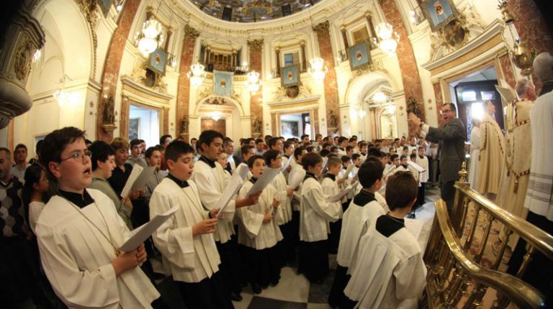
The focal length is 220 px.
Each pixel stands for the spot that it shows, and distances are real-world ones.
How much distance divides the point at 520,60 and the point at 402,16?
10806mm

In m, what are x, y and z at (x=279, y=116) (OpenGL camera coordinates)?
(0.15, 2.31, -13.59)

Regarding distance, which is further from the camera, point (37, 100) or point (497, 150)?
point (497, 150)

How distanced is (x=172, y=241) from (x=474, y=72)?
10155 millimetres

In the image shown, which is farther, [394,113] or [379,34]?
[394,113]

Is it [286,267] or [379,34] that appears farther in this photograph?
[379,34]

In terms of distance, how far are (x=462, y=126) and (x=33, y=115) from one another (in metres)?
5.02

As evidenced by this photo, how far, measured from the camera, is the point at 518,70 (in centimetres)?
268

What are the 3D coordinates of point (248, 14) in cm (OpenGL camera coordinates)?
(-171, 863, -1372)

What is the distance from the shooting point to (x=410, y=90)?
9.78 metres

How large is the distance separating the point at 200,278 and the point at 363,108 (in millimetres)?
13472

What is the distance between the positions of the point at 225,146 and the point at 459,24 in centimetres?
922

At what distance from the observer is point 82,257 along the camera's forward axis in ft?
3.35

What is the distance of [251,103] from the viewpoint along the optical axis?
44.8 feet

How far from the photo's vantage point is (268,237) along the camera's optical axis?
2500 mm

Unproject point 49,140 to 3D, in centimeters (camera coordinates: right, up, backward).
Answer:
(-112, 7, -110)

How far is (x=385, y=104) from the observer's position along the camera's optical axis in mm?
14875

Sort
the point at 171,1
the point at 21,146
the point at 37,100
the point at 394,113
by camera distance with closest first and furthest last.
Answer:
the point at 37,100, the point at 21,146, the point at 171,1, the point at 394,113

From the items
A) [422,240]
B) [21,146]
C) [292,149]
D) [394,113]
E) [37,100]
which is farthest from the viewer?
[394,113]

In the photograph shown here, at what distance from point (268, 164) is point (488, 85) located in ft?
41.6

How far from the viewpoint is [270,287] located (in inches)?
98.3

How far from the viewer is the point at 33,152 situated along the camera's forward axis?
7.40 ft

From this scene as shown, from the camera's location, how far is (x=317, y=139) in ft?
27.9
